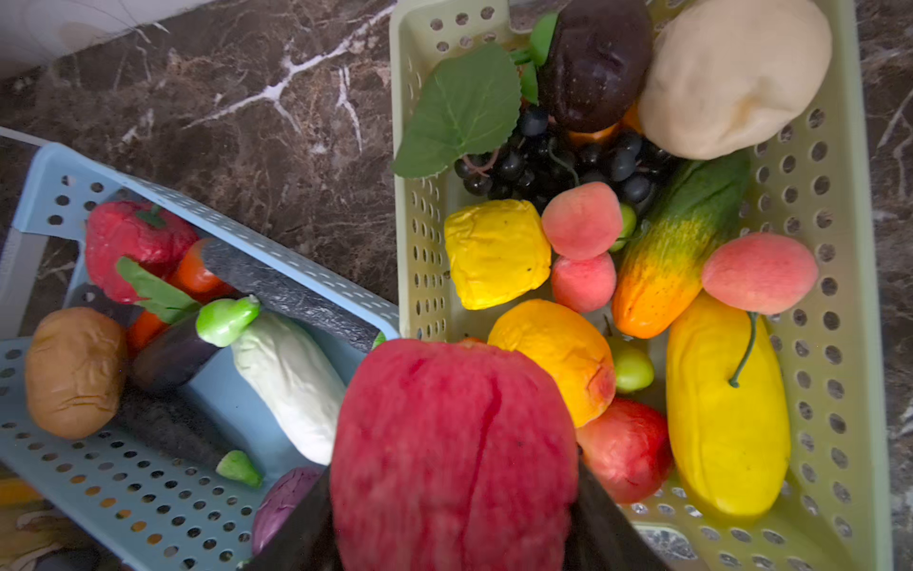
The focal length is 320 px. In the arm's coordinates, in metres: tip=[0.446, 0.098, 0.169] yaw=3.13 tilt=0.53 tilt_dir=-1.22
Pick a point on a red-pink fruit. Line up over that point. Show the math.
Red-pink fruit: pixel (454, 465)
Where the gripper would land: (452, 465)
Offset right in the picture ~ 0.007 m
Offset up in the picture ~ 0.016 m
Picture right, in the arm's axes = (cos(yaw), sin(yaw)) = (cos(3.13), sin(3.13)) = (-1.000, 0.012)
Picture up, in the arm's axes = (-sin(yaw), cos(yaw)) = (-0.012, -1.000)
Move = offset right * picture right + offset up * picture up = 0.007 * (-1.000, 0.012) + 0.016 * (-0.012, -1.000) = (-0.007, -0.016) m
New position = tip + move = (0.446, 0.098) + (-0.007, -0.016) = (0.439, 0.082) m
Distance to move = sqrt((-0.007)**2 + (-0.016)**2) = 0.017 m
Already lined up (within 0.02 m)? 0.017 < 0.02, so yes
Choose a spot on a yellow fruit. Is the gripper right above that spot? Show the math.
Yellow fruit: pixel (543, 329)
Where the gripper would land: (452, 465)
Offset right in the picture ~ 0.033 m
Offset up in the picture ~ 0.027 m
Picture right, in the arm's axes = (cos(yaw), sin(yaw)) = (cos(3.13), sin(3.13)) = (-1.000, 0.012)
Picture up, in the arm's axes = (-sin(yaw), cos(yaw)) = (-0.012, -1.000)
Move = offset right * picture right + offset up * picture up = 0.033 * (-1.000, 0.012) + 0.027 * (-0.012, -1.000) = (-0.033, -0.027) m
New position = tip + move = (0.446, 0.098) + (-0.033, -0.027) = (0.413, 0.071) m
Distance to move = sqrt((-0.033)**2 + (-0.027)**2) = 0.043 m
Lined up (within 0.02 m)? 0.043 >= 0.02, so no
